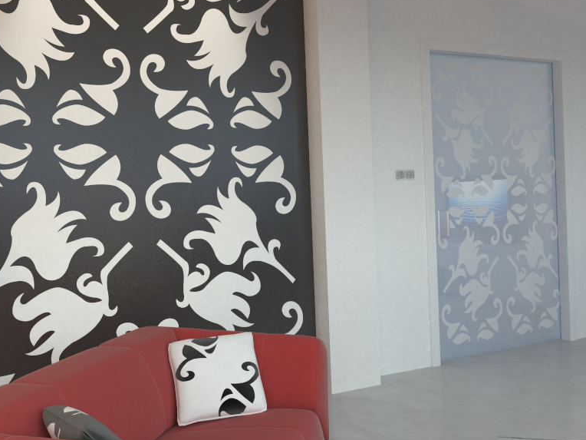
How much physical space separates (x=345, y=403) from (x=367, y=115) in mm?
1972

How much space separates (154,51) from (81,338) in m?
1.83

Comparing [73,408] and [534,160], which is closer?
[73,408]

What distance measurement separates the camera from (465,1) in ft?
17.7

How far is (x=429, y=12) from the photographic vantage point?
5.25 metres

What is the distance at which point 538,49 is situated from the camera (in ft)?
18.8

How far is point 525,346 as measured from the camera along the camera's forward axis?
5.80 m

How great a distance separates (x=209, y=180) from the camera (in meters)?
4.49

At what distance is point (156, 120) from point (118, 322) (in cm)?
128

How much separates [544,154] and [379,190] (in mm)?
1837

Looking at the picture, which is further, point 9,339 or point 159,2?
point 159,2

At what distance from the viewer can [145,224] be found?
431cm

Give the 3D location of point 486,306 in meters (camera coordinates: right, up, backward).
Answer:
(1.62, -0.73, -5.64)

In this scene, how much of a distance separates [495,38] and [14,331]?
4.20m

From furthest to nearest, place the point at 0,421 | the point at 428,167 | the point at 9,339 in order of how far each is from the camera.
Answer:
the point at 428,167 > the point at 9,339 > the point at 0,421

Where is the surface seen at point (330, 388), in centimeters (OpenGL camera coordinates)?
(26, -116, -469)

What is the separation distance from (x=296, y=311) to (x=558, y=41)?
3.37m

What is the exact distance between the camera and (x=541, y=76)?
5903 millimetres

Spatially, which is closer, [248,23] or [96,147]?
[96,147]

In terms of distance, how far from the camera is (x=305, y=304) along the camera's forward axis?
4.81 m

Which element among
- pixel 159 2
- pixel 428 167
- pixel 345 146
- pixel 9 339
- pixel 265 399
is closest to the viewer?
pixel 265 399

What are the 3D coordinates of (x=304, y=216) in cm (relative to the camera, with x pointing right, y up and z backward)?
(8, 2, -479)

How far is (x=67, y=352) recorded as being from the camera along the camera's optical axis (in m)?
4.12
